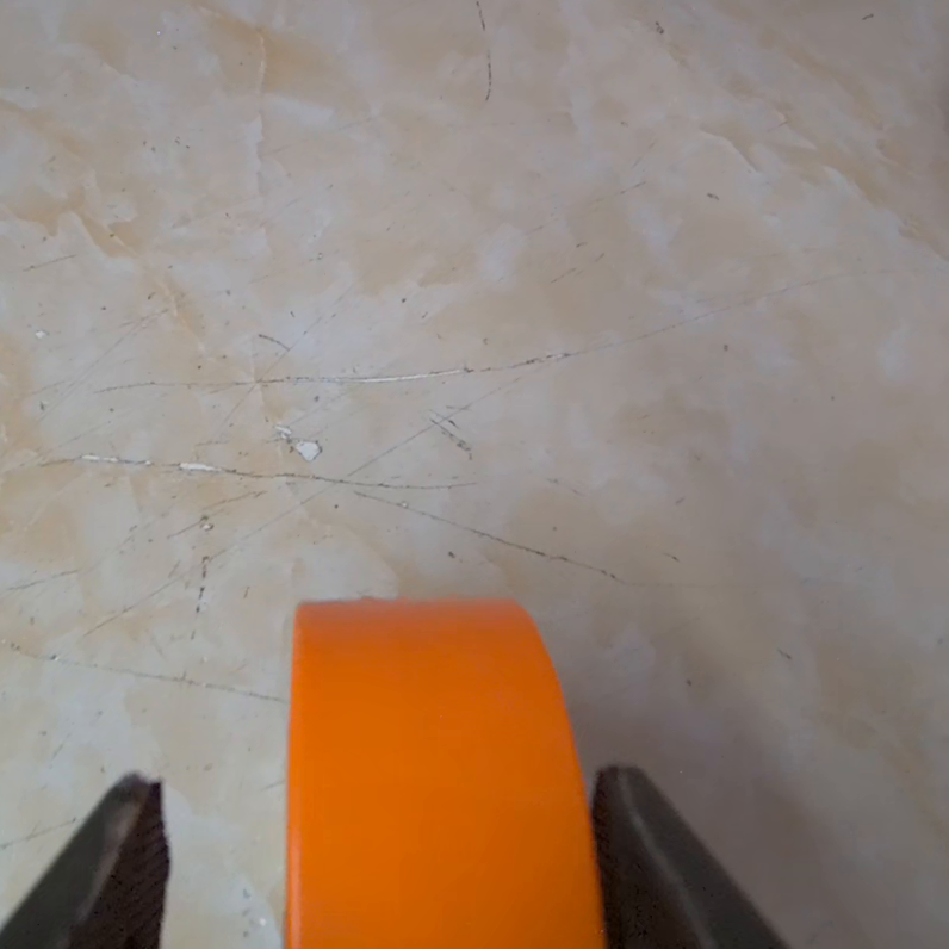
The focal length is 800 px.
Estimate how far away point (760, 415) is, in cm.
26.0
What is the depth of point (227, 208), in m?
0.271
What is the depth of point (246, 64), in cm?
29.7
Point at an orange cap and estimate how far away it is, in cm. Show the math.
Position in the image: (445, 944)
Opposite edges: (287, 856), (594, 856)
Size in pixels = 594 - 287 = 307 px
True size ≈ 3.2 cm
Distance from the camera = focal length · true size / size in pixels = 800 · 3.2 / 307 = 8.3 cm
